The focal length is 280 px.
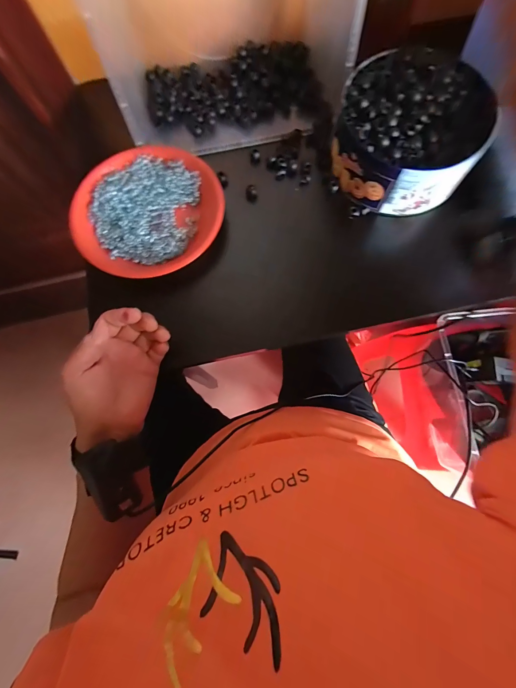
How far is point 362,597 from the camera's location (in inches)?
6.19

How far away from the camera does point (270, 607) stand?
6.74 inches

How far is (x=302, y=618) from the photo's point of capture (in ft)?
0.527

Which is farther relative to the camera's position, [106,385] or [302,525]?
[106,385]

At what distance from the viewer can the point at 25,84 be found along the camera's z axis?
43.5cm

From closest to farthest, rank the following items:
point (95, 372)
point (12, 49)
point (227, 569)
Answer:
point (227, 569)
point (95, 372)
point (12, 49)

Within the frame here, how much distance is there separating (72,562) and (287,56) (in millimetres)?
726

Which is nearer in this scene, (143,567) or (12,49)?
(143,567)

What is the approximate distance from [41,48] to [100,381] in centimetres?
50.8

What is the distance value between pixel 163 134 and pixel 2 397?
1.306 m

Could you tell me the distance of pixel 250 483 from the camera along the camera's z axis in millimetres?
247

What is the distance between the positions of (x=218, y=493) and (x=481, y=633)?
0.184 meters

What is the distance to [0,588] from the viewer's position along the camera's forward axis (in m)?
1.377

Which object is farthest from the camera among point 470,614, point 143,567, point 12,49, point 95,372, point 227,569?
point 12,49

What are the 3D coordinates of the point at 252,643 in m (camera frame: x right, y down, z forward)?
(-0.003, 0.168, 0.159)

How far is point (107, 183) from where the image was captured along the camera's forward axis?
15.04 inches

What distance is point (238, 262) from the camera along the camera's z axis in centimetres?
58.5

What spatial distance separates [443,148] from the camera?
1.102ft

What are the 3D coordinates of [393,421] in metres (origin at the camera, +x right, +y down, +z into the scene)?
(0.326, 0.185, 0.679)

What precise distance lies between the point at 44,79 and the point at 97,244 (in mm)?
308

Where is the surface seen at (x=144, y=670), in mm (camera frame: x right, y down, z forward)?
(-64, 185, 161)

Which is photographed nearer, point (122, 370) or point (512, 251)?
point (512, 251)

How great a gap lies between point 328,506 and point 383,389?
561 millimetres
